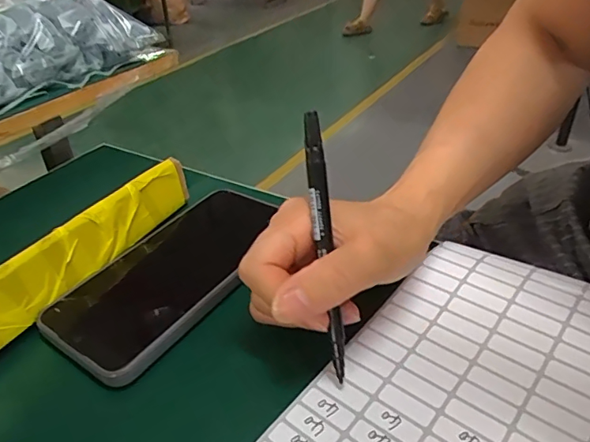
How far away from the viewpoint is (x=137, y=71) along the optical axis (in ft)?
1.539

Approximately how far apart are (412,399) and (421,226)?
0.090 meters

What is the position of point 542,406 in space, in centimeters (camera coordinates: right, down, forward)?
(11.1, 8.4, 22.9)

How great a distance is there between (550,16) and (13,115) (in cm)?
39.6

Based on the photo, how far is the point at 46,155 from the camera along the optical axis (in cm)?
40.8

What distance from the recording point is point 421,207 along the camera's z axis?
277mm

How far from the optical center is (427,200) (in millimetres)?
282

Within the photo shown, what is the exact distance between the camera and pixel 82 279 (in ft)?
0.942

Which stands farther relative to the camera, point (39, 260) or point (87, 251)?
point (87, 251)

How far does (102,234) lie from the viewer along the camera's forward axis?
0.297m

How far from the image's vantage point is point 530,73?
1.075ft

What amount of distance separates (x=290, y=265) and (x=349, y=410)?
72 millimetres

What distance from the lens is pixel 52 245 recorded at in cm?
26.6

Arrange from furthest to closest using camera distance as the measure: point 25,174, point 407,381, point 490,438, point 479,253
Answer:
point 25,174 → point 479,253 → point 407,381 → point 490,438

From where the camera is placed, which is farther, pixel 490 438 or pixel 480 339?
pixel 480 339

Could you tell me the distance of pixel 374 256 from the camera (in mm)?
233

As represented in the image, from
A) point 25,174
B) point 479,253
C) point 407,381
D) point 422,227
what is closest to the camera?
point 407,381

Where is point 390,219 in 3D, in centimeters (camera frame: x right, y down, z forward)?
(4.9, -0.1, 25.5)

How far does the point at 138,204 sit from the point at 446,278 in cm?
20.3

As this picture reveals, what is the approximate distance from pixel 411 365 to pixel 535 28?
0.779 feet

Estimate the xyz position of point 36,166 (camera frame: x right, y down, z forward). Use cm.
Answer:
(-22.1, -4.7, 40.2)

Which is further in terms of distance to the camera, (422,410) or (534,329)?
(534,329)

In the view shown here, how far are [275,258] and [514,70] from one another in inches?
8.45
